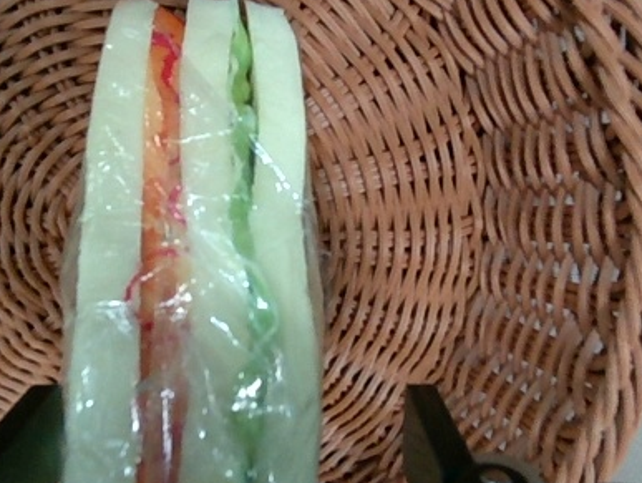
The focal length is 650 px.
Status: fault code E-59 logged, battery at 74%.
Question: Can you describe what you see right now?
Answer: I see a white-bread sandwich in clear plastic wrap, with layers of orange-red and green filling, in a brown woven basket, with the dark tips of my gripper at the bottom edge.

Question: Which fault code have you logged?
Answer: The logged fault code is E-59.

Question: The basket at (493, 108) or the sandwich at (198, 324), which one's closer?
Answer: sandwich

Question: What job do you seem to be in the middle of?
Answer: I seem to be picking up or placing a wrapped sandwich in a basket.

Question: How far into the scene is the spot at (203, 472), counting from the camera? In centimetres, please. Just the number.
Answer: 12.9

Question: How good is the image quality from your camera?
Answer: Fairly bright, but a little soft and grainy.

Question: distance between the basket at (493, 108) and the sandwich at (198, 324)? In centimetres, please. Just the number.
Answer: 10.7

